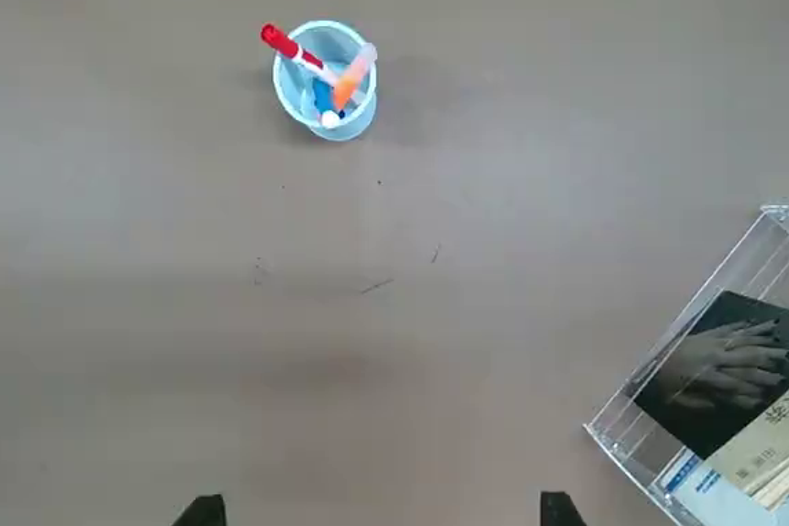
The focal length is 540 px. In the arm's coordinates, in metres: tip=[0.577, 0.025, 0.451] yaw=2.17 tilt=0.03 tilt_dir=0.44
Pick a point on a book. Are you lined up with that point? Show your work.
Book: pixel (753, 386)
Where the gripper would land: (413, 300)
Offset right in the image ~ 0.309 m
Offset up in the image ~ -0.063 m
Image right, in the arm's axes = (cos(yaw), sin(yaw)) = (cos(2.17), sin(2.17)) = (-0.564, 0.826)
Image up, in the arm's axes = (-sin(yaw), cos(yaw)) = (-0.826, -0.564)
Move = offset right * image right + offset up * image up = 0.309 * (-0.564, 0.826) + (-0.063) * (-0.826, -0.564) = (-0.122, 0.291) m
Goal = tip + move = (0.577, 0.025) + (-0.122, 0.291) = (0.455, 0.316) m
Distance to move = sqrt((-0.122)**2 + 0.291**2) = 0.316 m
Lined up (within 0.02 m)? 0.316 >= 0.02, so no
